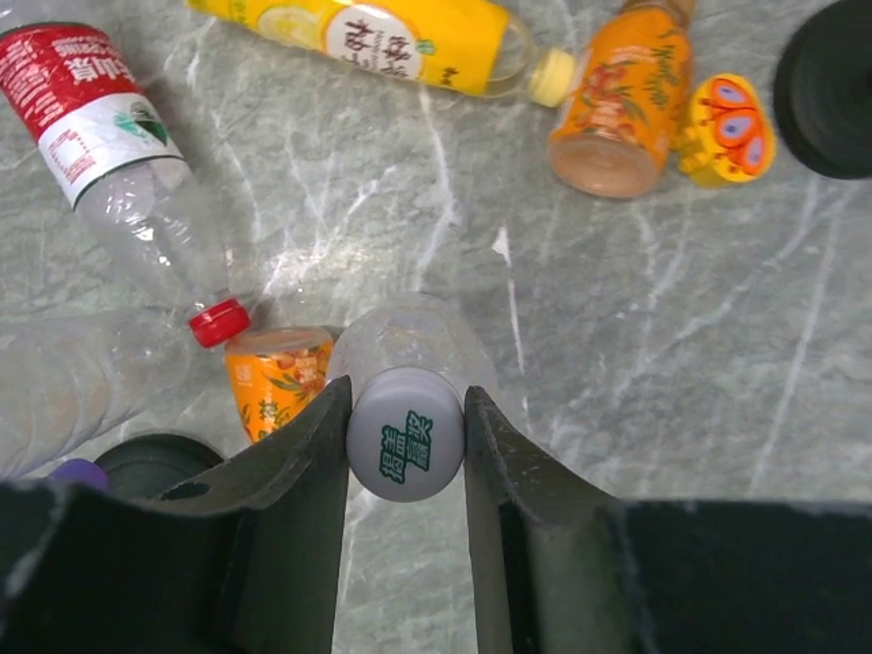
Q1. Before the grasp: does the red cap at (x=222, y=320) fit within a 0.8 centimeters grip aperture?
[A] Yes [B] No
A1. [B]

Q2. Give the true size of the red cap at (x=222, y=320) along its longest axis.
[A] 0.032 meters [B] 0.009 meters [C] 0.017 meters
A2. [A]

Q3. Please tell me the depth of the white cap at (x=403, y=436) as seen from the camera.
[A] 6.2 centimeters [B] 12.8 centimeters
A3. [B]

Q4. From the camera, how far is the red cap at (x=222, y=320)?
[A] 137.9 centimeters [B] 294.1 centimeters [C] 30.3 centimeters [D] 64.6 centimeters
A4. [C]

